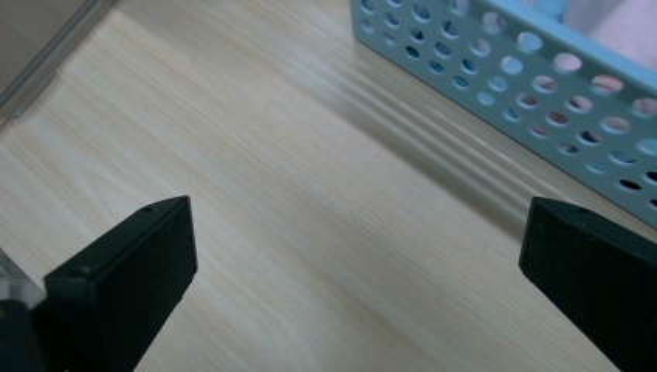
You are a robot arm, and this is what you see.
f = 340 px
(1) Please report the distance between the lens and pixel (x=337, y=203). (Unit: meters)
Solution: That's 0.188m.
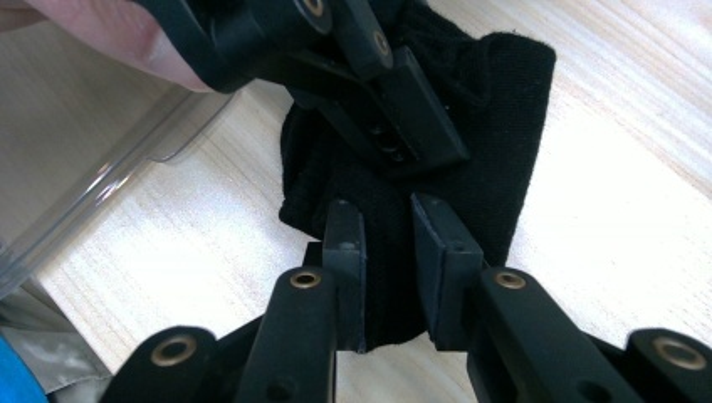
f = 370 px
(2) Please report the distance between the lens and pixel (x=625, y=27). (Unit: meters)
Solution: That's 0.138m.
